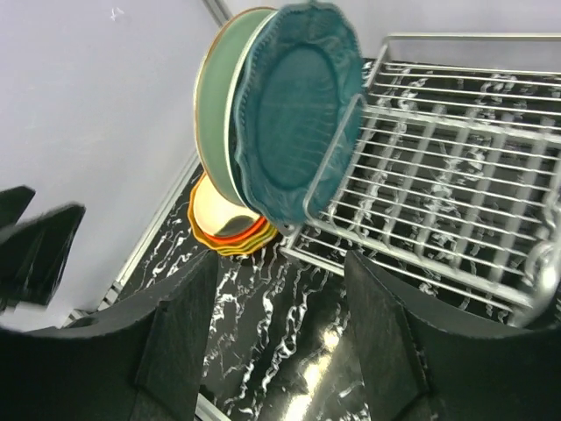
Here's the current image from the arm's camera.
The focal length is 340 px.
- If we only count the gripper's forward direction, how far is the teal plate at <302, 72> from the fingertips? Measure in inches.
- Roughly 8.5in
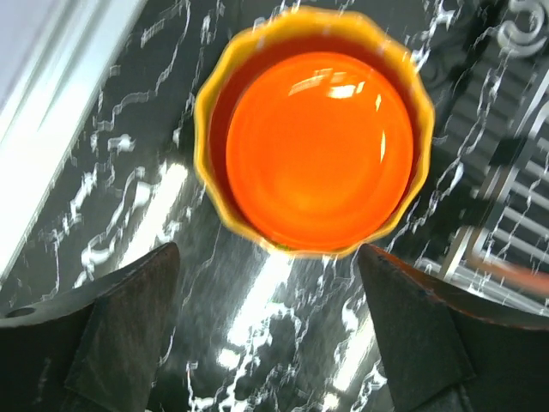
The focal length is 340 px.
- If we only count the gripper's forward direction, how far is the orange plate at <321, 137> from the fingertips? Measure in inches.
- Roughly 5.4in
